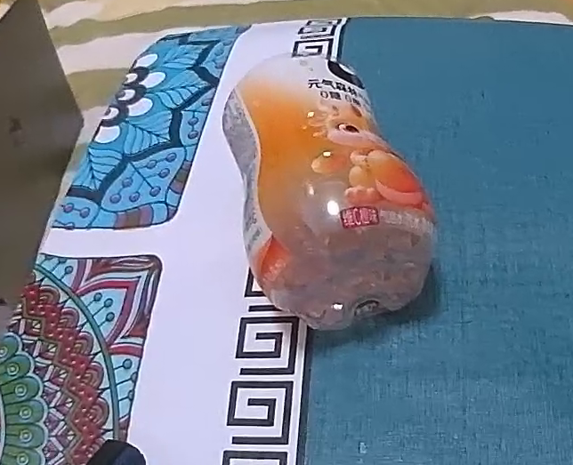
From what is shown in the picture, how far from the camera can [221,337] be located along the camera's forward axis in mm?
199

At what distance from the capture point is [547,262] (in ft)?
0.619

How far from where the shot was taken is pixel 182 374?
19.3 centimetres

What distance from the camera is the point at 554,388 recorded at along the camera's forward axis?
0.160 m

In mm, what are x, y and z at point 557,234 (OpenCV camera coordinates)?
(105, -1, 195)

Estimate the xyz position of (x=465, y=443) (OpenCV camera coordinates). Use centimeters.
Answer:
(5.5, 6.6, 15.7)

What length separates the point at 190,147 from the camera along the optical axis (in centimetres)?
26.7

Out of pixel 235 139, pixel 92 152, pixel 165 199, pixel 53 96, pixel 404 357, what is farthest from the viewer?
pixel 53 96

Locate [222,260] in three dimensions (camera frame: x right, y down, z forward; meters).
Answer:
(-0.026, 0.011, 0.220)

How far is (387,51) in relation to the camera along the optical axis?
0.942ft

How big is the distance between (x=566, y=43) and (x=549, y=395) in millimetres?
212

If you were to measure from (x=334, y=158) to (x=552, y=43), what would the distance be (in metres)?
0.196

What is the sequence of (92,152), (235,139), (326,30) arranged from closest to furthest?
(235,139) < (92,152) < (326,30)

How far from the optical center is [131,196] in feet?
0.839

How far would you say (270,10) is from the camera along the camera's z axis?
695mm

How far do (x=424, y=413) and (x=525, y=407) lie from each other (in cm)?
3.3

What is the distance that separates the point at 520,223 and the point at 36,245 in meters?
0.489

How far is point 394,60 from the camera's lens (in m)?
0.280

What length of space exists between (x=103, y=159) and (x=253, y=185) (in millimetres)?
133

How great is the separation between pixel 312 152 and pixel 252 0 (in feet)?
2.088

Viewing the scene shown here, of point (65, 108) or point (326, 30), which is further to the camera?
point (65, 108)

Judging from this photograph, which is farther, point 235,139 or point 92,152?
point 92,152

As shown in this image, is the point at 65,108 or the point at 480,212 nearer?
the point at 480,212
